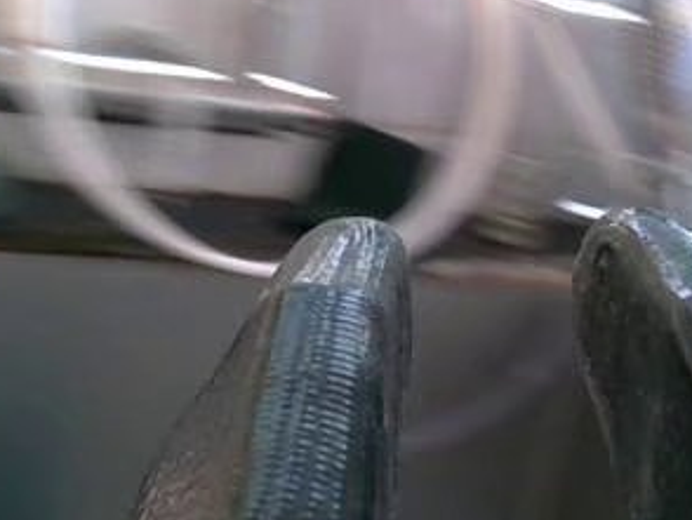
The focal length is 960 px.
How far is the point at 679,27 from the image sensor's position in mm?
342

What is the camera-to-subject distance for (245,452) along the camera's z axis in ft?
0.21

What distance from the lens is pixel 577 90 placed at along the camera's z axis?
46.6 centimetres

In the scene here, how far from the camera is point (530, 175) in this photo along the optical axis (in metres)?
0.50

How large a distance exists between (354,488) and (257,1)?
15.38 inches

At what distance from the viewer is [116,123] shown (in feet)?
1.38

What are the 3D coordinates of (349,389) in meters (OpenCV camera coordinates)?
(0.000, 0.009, 0.068)

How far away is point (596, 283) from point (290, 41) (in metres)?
0.38

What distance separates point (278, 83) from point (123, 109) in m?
0.07

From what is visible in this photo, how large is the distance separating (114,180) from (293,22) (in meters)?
0.11

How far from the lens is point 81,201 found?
443 millimetres

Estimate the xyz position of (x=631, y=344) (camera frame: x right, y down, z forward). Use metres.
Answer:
(0.025, 0.007, 0.082)

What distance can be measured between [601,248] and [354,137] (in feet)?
1.32

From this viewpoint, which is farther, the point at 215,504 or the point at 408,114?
the point at 408,114

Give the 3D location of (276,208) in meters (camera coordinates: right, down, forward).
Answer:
(-0.034, -0.027, 0.483)

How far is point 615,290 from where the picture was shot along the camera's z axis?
3.41 inches

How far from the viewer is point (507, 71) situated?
0.48 m

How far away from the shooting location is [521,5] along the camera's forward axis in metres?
0.48

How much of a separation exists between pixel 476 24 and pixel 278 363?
1.434 ft
